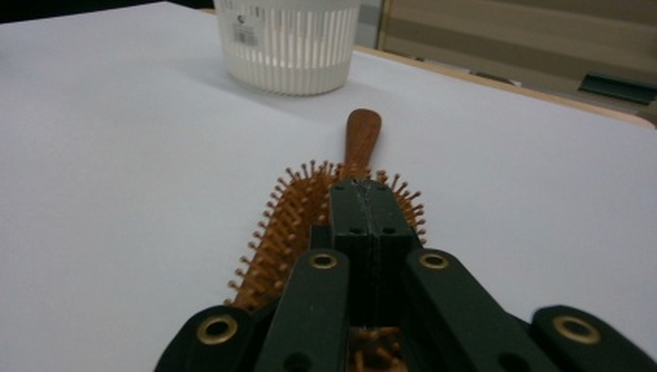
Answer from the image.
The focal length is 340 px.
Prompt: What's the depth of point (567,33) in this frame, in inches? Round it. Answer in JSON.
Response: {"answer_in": 46}

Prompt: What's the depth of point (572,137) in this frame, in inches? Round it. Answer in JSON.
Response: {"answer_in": 13}

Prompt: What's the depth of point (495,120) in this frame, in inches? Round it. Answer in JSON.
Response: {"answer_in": 14}

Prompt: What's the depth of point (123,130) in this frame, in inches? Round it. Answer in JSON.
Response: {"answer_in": 11}

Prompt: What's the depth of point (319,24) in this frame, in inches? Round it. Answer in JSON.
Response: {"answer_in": 12}

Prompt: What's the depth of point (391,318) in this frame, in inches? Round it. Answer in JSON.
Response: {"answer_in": 3}

